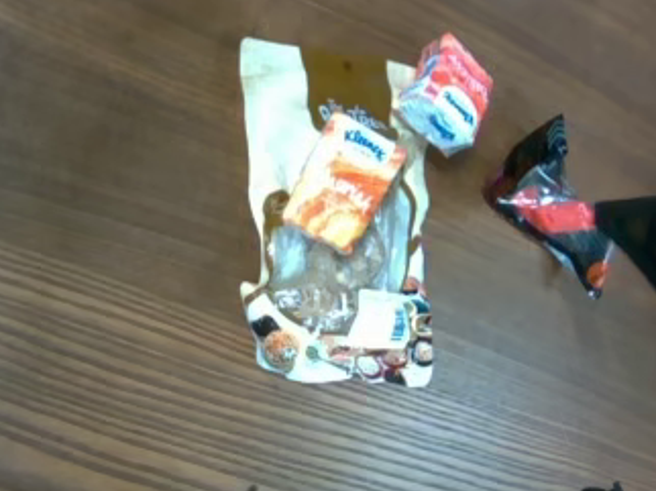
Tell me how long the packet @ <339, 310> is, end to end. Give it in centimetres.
22.2 centimeters
